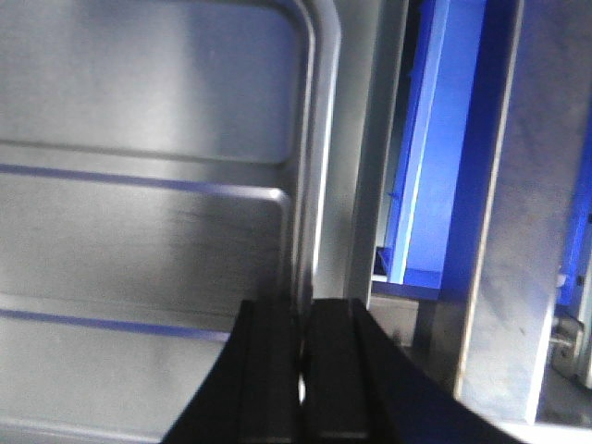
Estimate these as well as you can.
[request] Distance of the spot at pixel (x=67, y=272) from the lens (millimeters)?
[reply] 132 mm
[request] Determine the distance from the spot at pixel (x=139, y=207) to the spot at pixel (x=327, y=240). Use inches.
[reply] 2.1 in
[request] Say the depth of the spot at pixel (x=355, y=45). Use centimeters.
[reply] 11.3 cm
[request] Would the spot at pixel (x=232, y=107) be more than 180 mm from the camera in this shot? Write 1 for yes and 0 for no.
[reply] 0
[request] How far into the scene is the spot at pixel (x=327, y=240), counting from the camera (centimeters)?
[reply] 12.5 cm
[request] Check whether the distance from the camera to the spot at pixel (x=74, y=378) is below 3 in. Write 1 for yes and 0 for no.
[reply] 0
